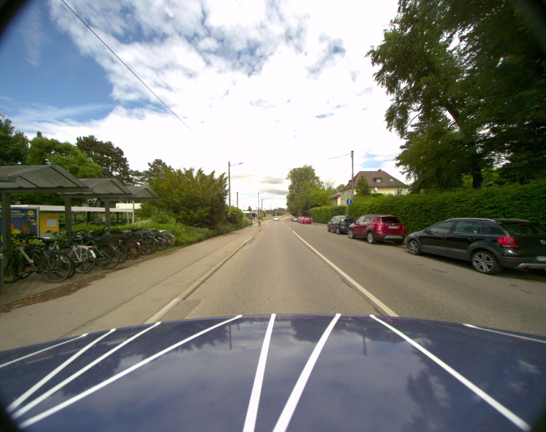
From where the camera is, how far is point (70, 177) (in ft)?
93.6

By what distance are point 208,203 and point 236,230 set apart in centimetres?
850

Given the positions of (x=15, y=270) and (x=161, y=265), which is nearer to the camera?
(x=15, y=270)

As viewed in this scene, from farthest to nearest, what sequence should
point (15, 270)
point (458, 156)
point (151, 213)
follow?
point (458, 156), point (151, 213), point (15, 270)

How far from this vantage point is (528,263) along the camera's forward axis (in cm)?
452

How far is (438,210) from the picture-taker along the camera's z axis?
10594 millimetres

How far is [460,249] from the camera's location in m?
5.77

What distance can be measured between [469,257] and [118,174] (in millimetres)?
52433

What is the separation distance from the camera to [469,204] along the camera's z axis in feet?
28.9

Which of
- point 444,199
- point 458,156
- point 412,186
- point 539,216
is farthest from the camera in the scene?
point 412,186

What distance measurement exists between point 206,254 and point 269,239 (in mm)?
5942

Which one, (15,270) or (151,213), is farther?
(151,213)

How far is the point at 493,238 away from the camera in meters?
5.05

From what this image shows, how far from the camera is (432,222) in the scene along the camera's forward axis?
36.4 ft

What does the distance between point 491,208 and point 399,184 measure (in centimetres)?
3790

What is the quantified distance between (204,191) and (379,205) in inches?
558

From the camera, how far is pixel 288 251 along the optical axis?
365 inches

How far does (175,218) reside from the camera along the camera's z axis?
12519 millimetres

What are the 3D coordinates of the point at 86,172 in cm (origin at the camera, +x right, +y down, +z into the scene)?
(-2861, -688, 2928)

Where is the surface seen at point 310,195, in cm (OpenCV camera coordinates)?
(949, -592, 4996)

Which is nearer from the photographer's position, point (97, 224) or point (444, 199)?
point (444, 199)

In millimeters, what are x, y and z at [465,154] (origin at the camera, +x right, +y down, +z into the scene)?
(16161, -5331, 16228)

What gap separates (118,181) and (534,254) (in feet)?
166
